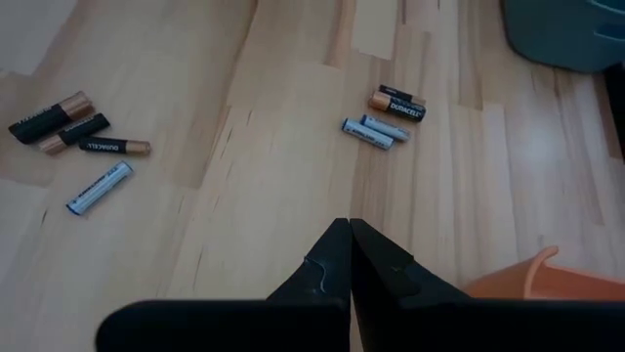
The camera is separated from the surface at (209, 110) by 0.248 m.
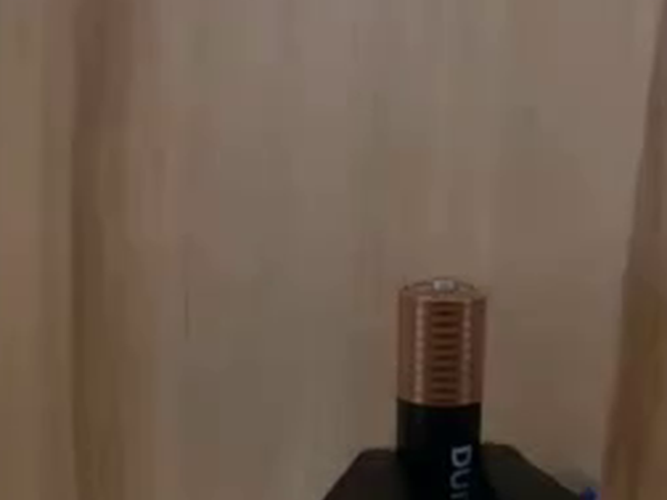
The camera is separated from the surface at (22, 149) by 0.121 m.
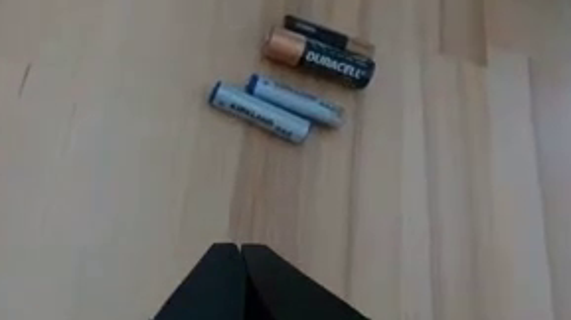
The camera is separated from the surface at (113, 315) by 0.221 m.
